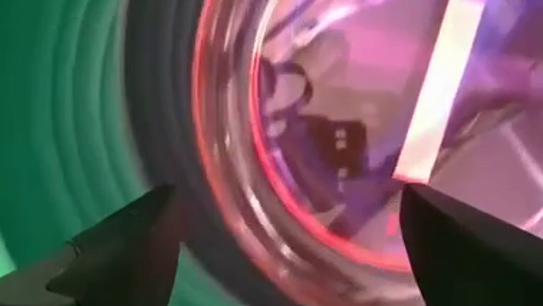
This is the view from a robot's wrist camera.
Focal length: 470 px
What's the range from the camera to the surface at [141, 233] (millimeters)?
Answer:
78 mm.
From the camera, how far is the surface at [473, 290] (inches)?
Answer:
3.2 in.
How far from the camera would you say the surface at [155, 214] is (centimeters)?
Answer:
8.7 cm.
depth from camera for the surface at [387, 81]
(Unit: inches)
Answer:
6.2 in.
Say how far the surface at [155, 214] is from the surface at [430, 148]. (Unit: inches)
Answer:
4.2 in.
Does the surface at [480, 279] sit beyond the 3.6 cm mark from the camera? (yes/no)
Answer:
Yes.
